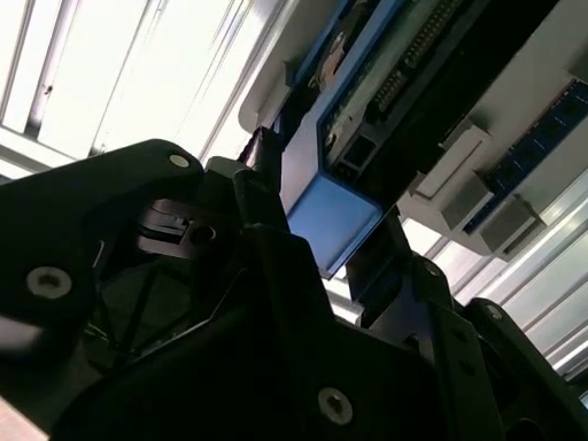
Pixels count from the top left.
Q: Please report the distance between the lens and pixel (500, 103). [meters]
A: Around 0.266 m.
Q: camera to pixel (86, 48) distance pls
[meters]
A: Around 0.254 m.
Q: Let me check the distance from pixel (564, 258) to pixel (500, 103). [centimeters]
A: Around 14.8 cm.
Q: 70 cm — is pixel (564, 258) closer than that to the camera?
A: Yes.
